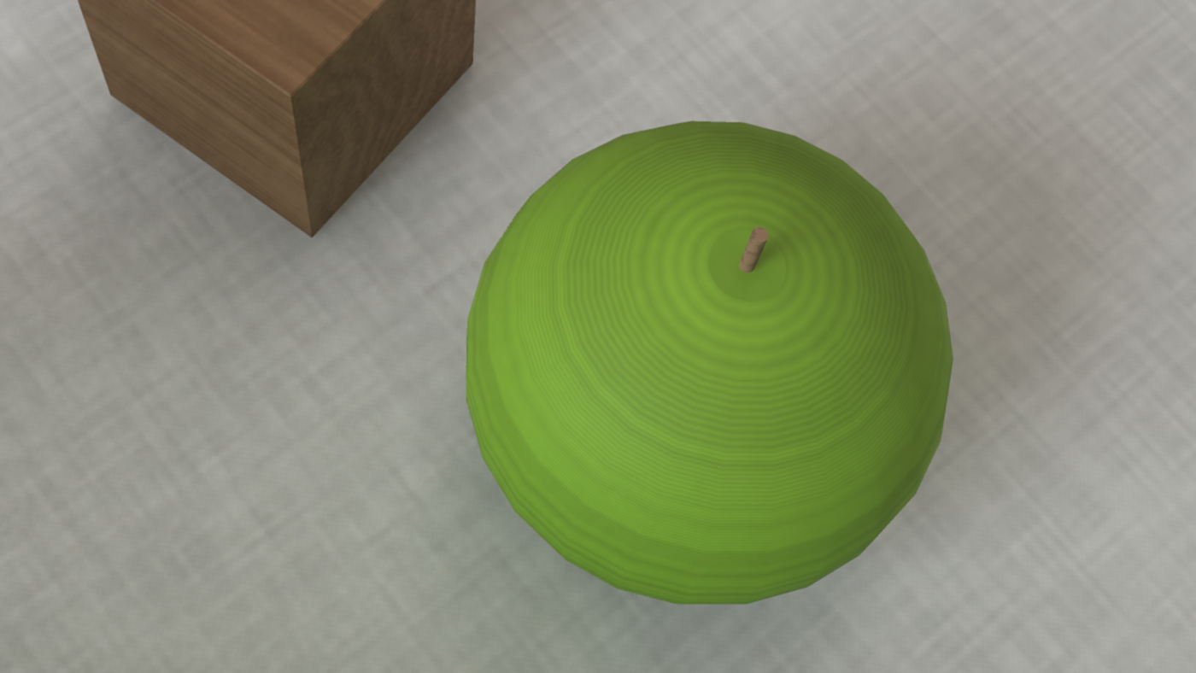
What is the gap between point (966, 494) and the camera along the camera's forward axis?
0.310 m

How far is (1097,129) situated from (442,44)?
14.7 cm

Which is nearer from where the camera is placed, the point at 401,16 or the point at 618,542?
the point at 618,542

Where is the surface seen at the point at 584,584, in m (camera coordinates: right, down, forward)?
(-0.003, 0.047, 0.295)

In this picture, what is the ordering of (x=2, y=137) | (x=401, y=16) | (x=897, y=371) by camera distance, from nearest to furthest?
1. (x=897, y=371)
2. (x=401, y=16)
3. (x=2, y=137)

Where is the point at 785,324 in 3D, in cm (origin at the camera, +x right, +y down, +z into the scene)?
(2.8, -0.2, 23.6)

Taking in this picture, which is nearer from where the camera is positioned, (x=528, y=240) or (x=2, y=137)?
(x=528, y=240)

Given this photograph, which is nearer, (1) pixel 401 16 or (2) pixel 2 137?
(1) pixel 401 16

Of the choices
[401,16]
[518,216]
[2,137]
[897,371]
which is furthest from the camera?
[2,137]

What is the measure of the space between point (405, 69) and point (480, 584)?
101 millimetres

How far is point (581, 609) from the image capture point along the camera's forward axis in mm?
293

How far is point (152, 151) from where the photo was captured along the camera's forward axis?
0.322 metres

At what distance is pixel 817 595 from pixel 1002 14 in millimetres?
146

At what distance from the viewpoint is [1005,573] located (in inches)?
11.98

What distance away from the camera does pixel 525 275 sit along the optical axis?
0.248 meters

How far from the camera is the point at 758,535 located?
24.1 centimetres

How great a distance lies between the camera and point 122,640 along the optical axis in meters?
0.283

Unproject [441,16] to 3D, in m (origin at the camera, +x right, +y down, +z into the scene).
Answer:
(-0.031, -0.063, 0.306)

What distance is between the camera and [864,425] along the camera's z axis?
23.9 centimetres

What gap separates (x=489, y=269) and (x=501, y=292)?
0.037 ft

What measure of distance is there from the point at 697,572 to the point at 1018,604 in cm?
8.7

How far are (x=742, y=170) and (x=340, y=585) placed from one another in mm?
110

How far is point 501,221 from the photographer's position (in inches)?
12.76
